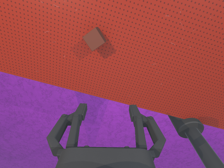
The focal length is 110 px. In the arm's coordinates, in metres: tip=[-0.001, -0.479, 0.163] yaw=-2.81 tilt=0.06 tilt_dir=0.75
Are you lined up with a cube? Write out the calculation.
Cube: pixel (94, 38)
Where the gripper would land: (112, 66)
Error right in the image ≈ -0.044 m
Error up in the image ≈ 0.079 m
Image right, in the arm's axes = (cos(yaw), sin(yaw)) = (cos(-2.81), sin(-2.81)) = (-0.946, -0.326)
Image up, in the arm's axes = (-sin(yaw), cos(yaw)) = (0.326, -0.946)
Move = error right × image right + error up × image up = -0.044 × (-0.946, -0.326) + 0.079 × (0.326, -0.946) = (0.067, -0.060) m
Target = tip + move = (-0.001, -0.479) + (0.067, -0.060) = (0.066, -0.539) m
Length of the move = √(0.067² + (-0.060)²) = 0.090 m
Lined up (within 0.02 m)? 0.090 ≥ 0.02, so no
